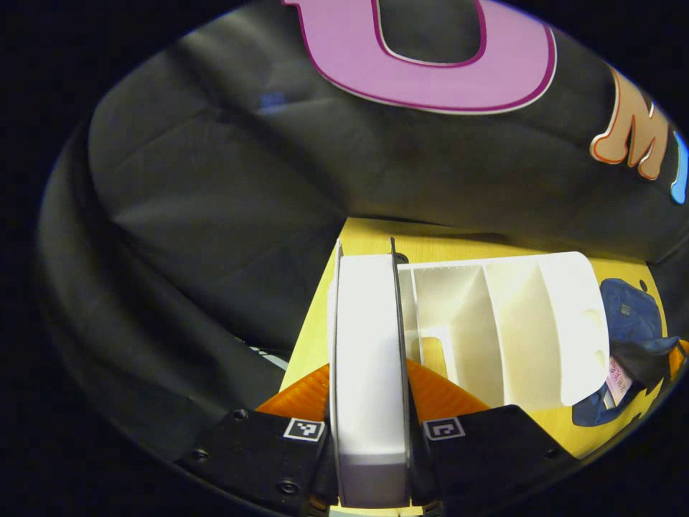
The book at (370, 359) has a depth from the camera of 10.8 cm.
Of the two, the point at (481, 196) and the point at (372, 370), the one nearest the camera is the point at (372, 370).
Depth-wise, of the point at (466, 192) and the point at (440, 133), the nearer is the point at (440, 133).
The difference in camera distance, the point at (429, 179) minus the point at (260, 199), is -4.9 cm.
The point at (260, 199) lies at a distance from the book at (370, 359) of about 33.7 cm.
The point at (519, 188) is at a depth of 25.2 cm.
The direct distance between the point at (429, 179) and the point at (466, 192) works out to 6.3 cm.
